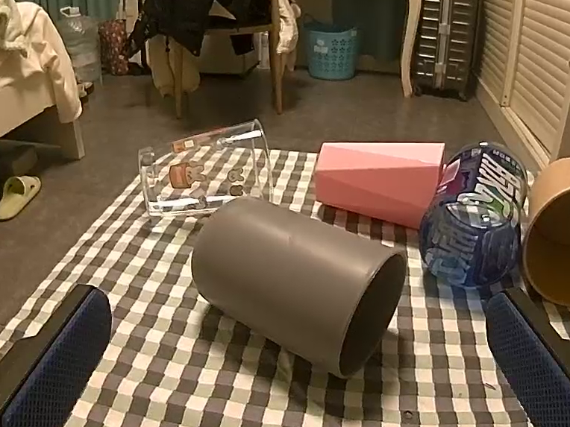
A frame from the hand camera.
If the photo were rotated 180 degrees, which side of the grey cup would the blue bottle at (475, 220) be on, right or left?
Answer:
left
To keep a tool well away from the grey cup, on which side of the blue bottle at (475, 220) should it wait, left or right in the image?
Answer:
right
